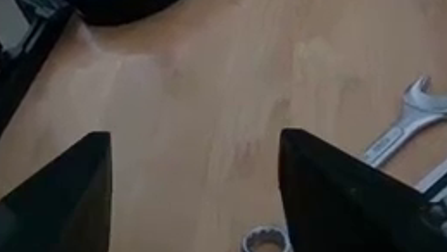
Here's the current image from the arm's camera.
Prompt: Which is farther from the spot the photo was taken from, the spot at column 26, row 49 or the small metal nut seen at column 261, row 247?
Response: the spot at column 26, row 49

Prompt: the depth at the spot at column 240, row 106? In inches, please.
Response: 13.7 in

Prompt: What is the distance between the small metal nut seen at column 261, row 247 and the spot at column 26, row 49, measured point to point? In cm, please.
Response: 29.6 cm

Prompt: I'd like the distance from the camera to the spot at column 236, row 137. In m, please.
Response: 0.329 m

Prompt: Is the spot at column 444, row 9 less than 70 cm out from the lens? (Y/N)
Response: Y

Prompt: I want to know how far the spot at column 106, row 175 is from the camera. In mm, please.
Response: 92 mm

